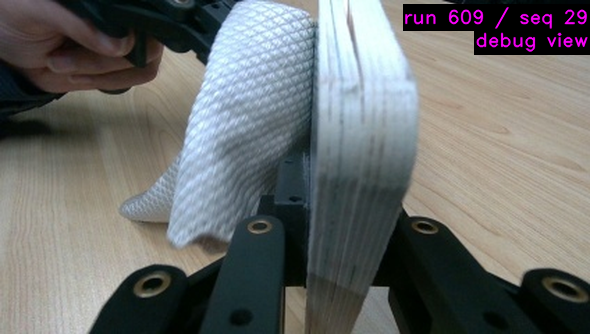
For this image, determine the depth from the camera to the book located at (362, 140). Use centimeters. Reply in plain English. The book located at (362, 140) sits 4.7 cm from the camera.
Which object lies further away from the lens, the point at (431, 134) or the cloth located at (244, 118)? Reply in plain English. For the point at (431, 134) versus the cloth located at (244, 118), the deeper object is the point at (431, 134).
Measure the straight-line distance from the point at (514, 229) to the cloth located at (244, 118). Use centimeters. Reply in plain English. The Euclidean distance from the point at (514, 229) to the cloth located at (244, 118) measures 16.3 cm.
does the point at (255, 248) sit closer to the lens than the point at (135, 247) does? Yes.
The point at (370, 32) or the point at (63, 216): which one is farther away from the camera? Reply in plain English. Seen from the camera, of the point at (370, 32) and the point at (63, 216) the further one is the point at (63, 216).
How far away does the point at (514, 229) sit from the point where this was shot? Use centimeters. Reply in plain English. Seen from the camera, the point at (514, 229) lies at a depth of 16.8 cm.
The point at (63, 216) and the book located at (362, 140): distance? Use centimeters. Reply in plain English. The segment joining the point at (63, 216) and the book located at (362, 140) has a length of 20.5 cm.
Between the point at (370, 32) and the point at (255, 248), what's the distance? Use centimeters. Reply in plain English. The point at (255, 248) lies at a distance from the point at (370, 32) of about 5.0 cm.
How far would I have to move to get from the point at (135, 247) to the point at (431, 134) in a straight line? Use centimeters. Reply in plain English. Between the point at (135, 247) and the point at (431, 134), the distance is 21.5 cm.
